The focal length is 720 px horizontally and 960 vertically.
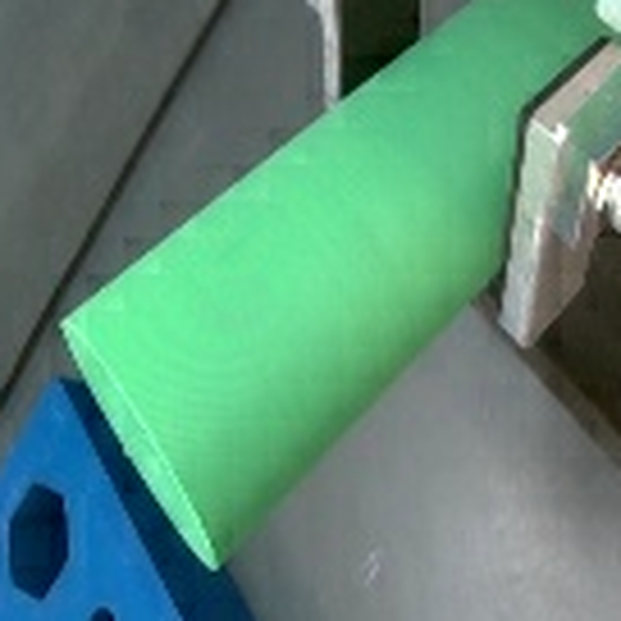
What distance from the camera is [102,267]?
1.449 feet

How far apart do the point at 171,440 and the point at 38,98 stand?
357 mm

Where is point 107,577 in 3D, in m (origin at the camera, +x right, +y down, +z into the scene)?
(-0.092, 0.092, 0.337)

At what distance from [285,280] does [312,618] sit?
0.815 ft

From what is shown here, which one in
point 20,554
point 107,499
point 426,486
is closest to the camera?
point 426,486

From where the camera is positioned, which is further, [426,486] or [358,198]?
[426,486]

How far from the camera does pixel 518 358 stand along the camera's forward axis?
30.6 centimetres

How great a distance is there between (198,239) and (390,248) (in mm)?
32

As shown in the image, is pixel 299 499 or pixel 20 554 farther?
pixel 20 554

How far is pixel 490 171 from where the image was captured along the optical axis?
5.18 inches

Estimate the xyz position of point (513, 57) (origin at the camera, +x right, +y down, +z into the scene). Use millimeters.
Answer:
(41, -38, 141)

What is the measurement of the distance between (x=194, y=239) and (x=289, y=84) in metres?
0.28

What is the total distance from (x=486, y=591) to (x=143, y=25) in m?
0.29

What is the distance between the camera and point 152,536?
1.114 feet

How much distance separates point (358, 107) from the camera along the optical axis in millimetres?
137

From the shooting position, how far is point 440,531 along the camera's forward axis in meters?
0.31

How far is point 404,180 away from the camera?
0.13 meters

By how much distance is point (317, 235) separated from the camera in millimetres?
119

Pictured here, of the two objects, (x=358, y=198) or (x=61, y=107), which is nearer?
(x=358, y=198)

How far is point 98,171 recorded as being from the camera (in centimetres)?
43.4

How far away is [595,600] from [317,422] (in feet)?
0.68

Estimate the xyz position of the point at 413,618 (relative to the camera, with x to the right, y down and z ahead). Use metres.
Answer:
(0.046, 0.103, 0.311)

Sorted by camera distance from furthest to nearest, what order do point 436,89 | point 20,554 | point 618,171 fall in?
1. point 20,554
2. point 436,89
3. point 618,171
